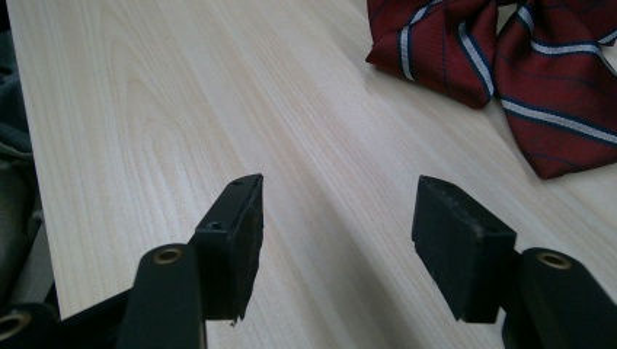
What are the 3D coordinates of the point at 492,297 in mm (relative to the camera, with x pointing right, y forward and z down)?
(42, 71, 28)

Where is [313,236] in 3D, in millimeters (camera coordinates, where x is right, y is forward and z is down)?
(3, 147, 29)

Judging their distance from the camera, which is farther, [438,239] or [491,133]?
[491,133]

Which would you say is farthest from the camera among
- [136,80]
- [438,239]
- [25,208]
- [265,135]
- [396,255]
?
[25,208]

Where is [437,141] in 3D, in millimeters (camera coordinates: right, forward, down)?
(65, 158, -16)

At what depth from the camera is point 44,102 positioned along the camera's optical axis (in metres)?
0.204

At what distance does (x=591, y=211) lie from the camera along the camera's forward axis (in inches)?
5.35

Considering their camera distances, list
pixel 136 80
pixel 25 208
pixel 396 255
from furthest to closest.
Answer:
pixel 25 208, pixel 136 80, pixel 396 255

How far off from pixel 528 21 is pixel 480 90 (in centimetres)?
3.8

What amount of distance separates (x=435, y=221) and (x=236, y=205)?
0.054 m

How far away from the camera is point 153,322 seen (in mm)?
51

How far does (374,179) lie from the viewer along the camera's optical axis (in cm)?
15.4

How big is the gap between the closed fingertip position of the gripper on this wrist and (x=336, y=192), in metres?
0.042

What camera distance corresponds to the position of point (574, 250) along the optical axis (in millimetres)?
131

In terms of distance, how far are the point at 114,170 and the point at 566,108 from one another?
229mm

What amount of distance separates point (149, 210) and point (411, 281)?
5.19 inches

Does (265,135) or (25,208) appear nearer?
(265,135)

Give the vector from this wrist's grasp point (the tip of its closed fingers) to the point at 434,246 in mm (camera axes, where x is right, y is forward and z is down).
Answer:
(26, -25, 13)

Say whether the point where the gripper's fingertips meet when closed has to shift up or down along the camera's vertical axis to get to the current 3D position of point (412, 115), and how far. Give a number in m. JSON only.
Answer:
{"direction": "up", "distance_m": 0.037}

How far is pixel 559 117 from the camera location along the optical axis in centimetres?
14.1

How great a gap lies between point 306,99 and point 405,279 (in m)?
0.106

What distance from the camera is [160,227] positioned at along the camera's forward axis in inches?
6.22

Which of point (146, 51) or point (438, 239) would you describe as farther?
point (146, 51)

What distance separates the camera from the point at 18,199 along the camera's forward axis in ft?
0.822

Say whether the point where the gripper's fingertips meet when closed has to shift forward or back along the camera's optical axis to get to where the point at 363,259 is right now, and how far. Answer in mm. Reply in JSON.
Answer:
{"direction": "forward", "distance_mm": 27}

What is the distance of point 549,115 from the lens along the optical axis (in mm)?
143

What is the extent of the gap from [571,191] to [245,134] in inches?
6.23
